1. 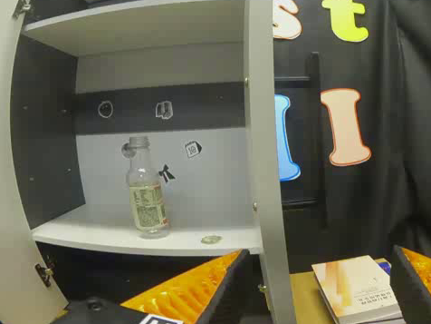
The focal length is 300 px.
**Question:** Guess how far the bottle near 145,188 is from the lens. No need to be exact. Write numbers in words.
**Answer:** nineteen inches

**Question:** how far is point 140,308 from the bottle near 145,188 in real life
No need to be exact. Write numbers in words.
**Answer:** fifteen inches

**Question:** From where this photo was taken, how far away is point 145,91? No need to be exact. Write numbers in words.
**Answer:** twenty-five inches

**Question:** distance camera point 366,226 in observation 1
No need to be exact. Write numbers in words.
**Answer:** thirty-eight inches

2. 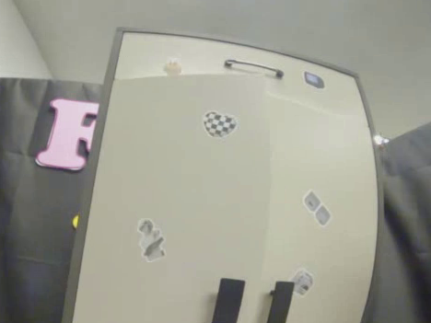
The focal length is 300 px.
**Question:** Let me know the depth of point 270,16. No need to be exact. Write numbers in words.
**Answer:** seventy-four inches

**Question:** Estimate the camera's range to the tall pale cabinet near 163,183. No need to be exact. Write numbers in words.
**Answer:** fifteen inches

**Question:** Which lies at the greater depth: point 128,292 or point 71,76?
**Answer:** point 71,76

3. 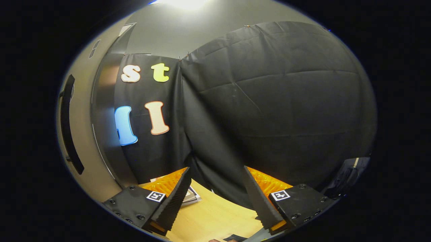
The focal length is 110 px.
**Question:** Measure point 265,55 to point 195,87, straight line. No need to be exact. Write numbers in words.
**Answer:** twenty-five inches

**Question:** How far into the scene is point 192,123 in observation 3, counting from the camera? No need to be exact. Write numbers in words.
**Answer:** thirty-six inches

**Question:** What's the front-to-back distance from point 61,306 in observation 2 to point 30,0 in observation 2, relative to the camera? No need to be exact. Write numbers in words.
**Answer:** thirty-two inches

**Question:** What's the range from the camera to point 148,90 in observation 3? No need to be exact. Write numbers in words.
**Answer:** thirty inches

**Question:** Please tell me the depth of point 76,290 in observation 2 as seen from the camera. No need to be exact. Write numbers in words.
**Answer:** thirteen inches

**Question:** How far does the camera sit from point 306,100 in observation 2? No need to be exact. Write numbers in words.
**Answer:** twenty inches

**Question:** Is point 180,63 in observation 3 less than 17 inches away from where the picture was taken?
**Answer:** no

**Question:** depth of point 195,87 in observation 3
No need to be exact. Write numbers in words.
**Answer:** thirty-five inches

